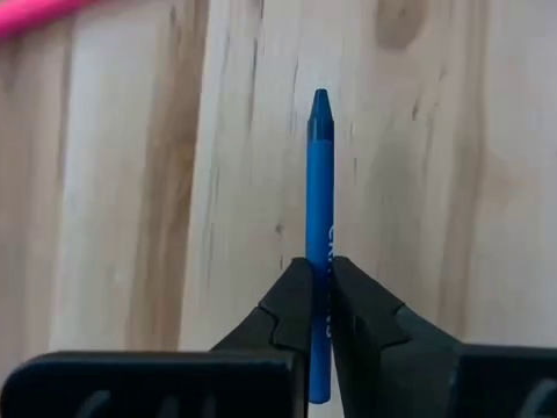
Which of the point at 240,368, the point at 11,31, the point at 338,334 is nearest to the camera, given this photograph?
the point at 240,368

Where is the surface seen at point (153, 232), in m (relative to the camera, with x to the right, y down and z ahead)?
(-0.042, 0.008, 0.127)

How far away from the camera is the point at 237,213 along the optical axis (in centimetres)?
12.6

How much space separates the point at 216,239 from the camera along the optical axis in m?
0.126

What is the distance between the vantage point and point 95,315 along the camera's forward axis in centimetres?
12.7

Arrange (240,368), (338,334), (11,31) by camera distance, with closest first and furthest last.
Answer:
(240,368) → (338,334) → (11,31)

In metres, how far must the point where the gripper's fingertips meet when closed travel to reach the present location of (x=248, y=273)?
0.029

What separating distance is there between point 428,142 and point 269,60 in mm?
60

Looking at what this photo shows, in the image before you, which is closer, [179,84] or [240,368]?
[240,368]

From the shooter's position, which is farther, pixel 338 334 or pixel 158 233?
pixel 158 233

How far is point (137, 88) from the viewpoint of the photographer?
127 mm

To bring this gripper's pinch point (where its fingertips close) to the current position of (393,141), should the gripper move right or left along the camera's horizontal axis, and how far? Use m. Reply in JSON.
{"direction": "right", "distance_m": 0.026}

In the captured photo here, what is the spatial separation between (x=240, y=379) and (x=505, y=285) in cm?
12.2

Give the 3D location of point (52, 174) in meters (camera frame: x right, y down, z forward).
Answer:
(-0.075, -0.011, 0.127)

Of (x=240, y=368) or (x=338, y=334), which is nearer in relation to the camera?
(x=240, y=368)

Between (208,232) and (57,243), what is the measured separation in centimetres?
5.1

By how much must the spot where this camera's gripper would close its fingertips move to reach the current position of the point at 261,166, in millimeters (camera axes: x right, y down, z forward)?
(-18, -34, 17)

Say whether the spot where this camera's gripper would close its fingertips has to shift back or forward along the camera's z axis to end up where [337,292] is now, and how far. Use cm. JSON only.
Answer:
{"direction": "back", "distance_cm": 2.5}

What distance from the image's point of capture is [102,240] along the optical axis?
12.7 centimetres

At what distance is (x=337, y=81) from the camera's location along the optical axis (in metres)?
0.126

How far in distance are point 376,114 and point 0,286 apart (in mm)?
139

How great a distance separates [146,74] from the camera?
0.415ft

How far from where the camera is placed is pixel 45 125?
0.127 meters

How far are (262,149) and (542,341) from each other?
0.383ft

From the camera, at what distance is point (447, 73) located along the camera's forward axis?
0.413 ft

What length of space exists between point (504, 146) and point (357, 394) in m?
0.100

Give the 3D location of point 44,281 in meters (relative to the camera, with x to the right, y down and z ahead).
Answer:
(-0.078, 0.024, 0.127)
